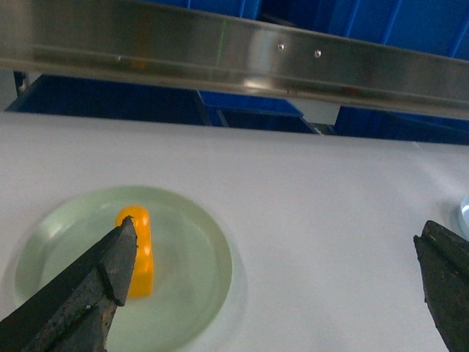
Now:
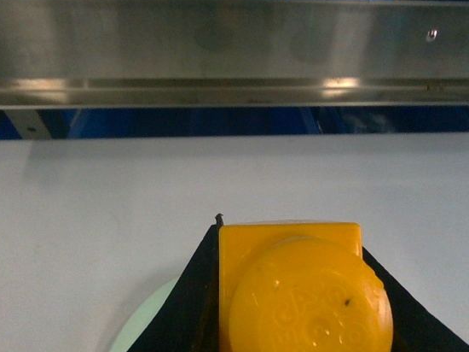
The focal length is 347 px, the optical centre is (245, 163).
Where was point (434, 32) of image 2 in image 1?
[282, 46]
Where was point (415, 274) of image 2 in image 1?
[278, 206]
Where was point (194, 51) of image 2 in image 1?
[123, 36]
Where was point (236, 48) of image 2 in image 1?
[153, 38]
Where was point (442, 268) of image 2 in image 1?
[297, 203]
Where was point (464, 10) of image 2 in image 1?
[295, 33]
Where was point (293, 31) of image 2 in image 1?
[191, 31]
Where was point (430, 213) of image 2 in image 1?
[291, 175]
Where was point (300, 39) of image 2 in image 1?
[196, 37]
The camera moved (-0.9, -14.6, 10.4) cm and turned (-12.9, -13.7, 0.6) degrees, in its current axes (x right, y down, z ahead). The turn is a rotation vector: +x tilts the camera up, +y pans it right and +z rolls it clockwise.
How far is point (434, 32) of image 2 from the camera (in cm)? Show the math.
Match in image 1: (282, 46)
Lens distortion: small
Without the rotation = (282, 46) rotated by (12.9, 13.7, -0.6) degrees = (378, -62)
Parallax in y = -62 − 32 = -94 px
Pixels from centre = -62 − 163 = -225 px
Depth = (focal length × move down − pixels from centre × move ahead) ÷ parallax = (347 × (-14.6) − (-225) × 10.4) ÷ (-94) = (-5066.2 − (-2340)) ÷ (-94) = -2726.2 ÷ (-94) = 29.0 cm
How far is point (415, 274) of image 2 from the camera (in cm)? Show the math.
Match in image 1: (278, 206)
Lens distortion: small
Without the rotation = (278, 206) rotated by (12.9, 13.7, -0.6) degrees = (366, 127)
Parallax in y = 127 − 274 = -147 px
Pixels from centre = 127 − 163 = -36 px
Depth = (focal length × move down − pixels from centre × move ahead) ÷ parallax = (347 × (-14.6) − (-36) × 10.4) ÷ (-147) = (-5066.2 − (-374.4)) ÷ (-147) = -4691.8 ÷ (-147) = 31.9 cm
